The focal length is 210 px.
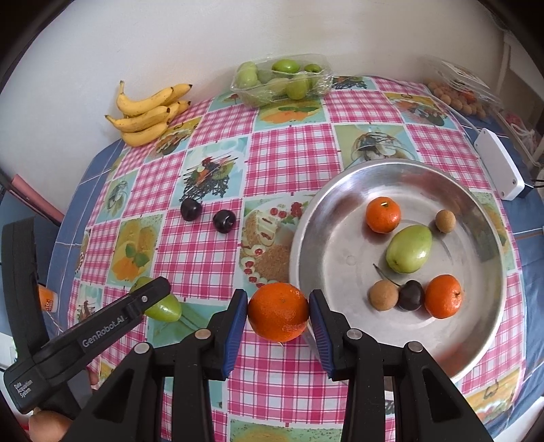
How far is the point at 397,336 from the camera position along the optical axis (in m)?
0.15

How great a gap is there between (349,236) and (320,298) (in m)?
0.12

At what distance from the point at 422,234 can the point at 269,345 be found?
0.18m

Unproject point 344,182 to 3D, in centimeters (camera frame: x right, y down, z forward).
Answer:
(6.9, -5.8, 19.7)

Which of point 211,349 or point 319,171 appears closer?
point 211,349

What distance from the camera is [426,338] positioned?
0.478 ft

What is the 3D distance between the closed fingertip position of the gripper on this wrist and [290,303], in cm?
1.6

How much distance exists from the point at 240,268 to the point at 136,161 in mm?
379

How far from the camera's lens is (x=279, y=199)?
0.24 metres

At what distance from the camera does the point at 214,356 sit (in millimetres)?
67

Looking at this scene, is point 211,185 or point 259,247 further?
point 211,185

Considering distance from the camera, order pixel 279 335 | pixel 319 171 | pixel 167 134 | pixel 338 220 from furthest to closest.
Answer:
pixel 167 134, pixel 319 171, pixel 338 220, pixel 279 335

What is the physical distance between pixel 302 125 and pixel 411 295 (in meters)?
0.27

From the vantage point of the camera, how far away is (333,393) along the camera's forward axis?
0.485 ft

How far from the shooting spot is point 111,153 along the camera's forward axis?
46.6cm

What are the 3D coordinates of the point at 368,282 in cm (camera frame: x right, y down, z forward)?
(8.8, 4.0, 18.3)

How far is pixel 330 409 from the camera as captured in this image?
5.55 inches

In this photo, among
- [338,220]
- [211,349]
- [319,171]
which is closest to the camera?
[211,349]

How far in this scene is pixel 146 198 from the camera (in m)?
0.31

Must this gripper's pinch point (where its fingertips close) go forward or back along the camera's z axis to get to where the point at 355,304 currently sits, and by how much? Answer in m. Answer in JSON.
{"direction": "forward", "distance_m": 0.049}

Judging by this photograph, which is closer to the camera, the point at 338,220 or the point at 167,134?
the point at 338,220

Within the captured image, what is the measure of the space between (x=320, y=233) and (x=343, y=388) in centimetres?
15.1

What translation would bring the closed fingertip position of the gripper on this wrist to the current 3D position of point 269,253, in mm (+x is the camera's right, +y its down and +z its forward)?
(-8, -23, 90)

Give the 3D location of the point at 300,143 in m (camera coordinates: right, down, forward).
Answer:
(0.035, -0.135, 0.272)

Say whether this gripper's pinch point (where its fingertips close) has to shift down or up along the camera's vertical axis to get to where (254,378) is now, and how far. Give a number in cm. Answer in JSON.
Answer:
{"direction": "down", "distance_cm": 9.7}

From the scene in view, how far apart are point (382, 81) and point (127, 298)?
53.6cm

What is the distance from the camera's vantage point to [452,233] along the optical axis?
0.570 ft
